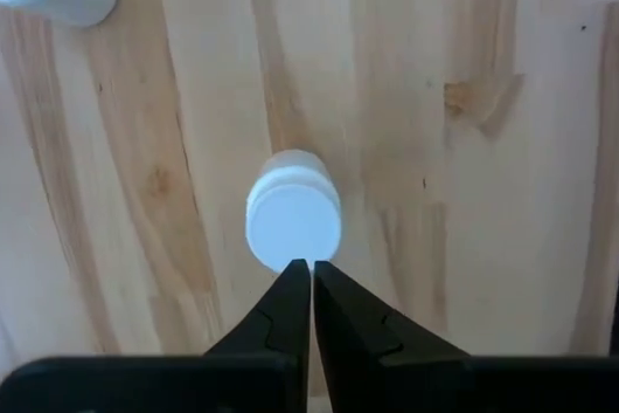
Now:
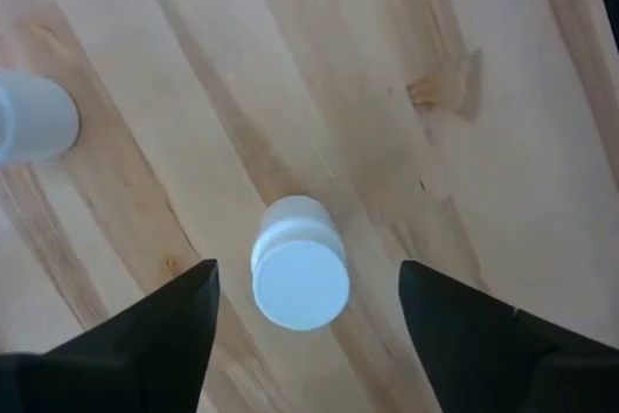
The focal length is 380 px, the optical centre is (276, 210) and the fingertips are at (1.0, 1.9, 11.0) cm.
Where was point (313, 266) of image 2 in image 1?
[312, 216]
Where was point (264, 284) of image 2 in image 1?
[260, 217]
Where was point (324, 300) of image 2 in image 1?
[312, 248]
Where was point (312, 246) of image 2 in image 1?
[318, 197]
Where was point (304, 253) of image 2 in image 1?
[308, 200]
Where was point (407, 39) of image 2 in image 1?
[463, 39]
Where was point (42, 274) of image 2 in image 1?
[26, 142]
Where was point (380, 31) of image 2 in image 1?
[441, 22]
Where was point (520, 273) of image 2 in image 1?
[477, 293]
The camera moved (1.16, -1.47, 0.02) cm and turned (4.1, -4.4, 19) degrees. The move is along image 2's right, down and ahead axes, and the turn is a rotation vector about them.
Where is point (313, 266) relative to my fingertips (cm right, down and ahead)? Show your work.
Same point in image 1: (312, 216)
Lens distortion: small
Corrected for the turn = (312, 216) rotated by (-4.1, 4.4, -19) degrees = (346, 226)
Parallax in y = 226 - 266 = -40 px
Pixels from centre = 226 - 210 = 16 px
Depth = (focal length × move down - pixels from centre × move ahead) / parallax = (380 × (-1.47) - 16 × 0.02) / (-40) = (-558.6 - 0.32) / (-40) = -558.92 / (-40) = 14.0 cm
Right of the camera = (x - centre x) × depth / focal length = (313 - 276) × 14.0 / 380 = 1.4 cm
Down from the camera = (y - centre y) × depth / focal length = (266 - 210) × 14.0 / 380 = 2.1 cm
Offset = (right, down, depth) - fingertips = (1.4, 2.1, 14.0) - (1.0, 1.9, 11.0) = (0.4, 0.2, 3.0) cm
Would closing now pinch that exact spot? no
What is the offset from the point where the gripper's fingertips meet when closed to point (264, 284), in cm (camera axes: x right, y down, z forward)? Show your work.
Same point in image 1: (260, 217)
Lens distortion: small
Corrected for the turn = (260, 217) rotated by (-4.1, 4.4, -19) degrees = (296, 244)
Parallax in y = 244 - 284 = -40 px
Pixels from centre = 244 - 210 = 34 px
Depth = (focal length × move down - pixels from centre × move ahead) / parallax = (380 × (-1.47) - 34 × 0.02) / (-40) = (-558.6 - 0.68) / (-40) = -559.28 / (-40) = 14.0 cm
Right of the camera = (x - centre x) × depth / focal length = (264 - 276) × 14.0 / 380 = -0.4 cm
Down from the camera = (y - centre y) × depth / focal length = (284 - 210) × 14.0 / 380 = 2.7 cm
Offset = (right, down, depth) - fingertips = (-0.4, 2.7, 14.0) - (1.0, 1.9, 11.0) = (-1.4, 0.8, 3.0) cm
Would closing now pinch that exact spot? no
